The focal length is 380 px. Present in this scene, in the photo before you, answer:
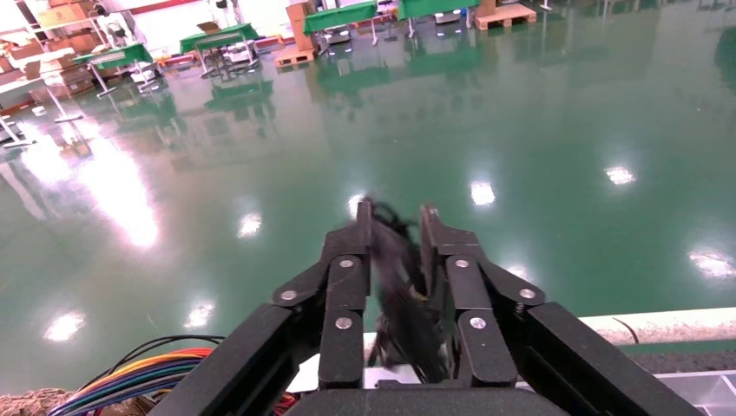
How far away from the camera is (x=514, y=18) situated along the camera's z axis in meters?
6.081
